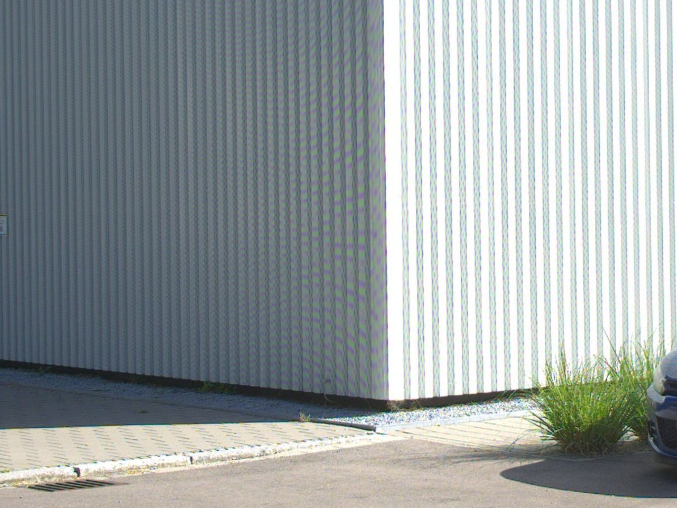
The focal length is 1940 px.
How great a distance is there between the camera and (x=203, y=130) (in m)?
17.0

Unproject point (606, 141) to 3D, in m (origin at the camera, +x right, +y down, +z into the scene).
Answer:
(2.22, -0.93, 16.02)

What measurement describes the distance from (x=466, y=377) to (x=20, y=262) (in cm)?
627

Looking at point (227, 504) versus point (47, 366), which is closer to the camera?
point (227, 504)

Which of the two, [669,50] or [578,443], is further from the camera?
[669,50]

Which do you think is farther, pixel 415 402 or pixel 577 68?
pixel 577 68

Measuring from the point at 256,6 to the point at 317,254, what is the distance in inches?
86.3

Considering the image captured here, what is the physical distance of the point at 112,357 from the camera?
1831 centimetres

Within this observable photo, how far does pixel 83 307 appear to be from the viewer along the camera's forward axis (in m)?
18.7

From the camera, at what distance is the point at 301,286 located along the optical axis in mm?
15790

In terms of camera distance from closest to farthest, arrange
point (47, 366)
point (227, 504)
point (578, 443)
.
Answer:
1. point (227, 504)
2. point (578, 443)
3. point (47, 366)

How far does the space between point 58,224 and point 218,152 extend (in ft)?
9.72

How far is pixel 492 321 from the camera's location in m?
15.3

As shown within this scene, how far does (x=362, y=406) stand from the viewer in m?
15.4

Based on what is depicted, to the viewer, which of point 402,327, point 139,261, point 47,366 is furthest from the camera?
point 47,366

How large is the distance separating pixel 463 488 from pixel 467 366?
142 inches

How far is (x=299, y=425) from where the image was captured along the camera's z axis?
1493cm

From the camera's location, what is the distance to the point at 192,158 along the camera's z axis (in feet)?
56.0

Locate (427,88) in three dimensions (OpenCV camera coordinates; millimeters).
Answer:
(683, -1259, 14886)

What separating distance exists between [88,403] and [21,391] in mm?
1398

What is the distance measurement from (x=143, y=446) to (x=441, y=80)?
12.0 feet

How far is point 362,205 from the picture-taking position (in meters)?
15.1

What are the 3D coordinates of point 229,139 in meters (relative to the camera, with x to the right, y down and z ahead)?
(-0.92, -0.97, 16.57)
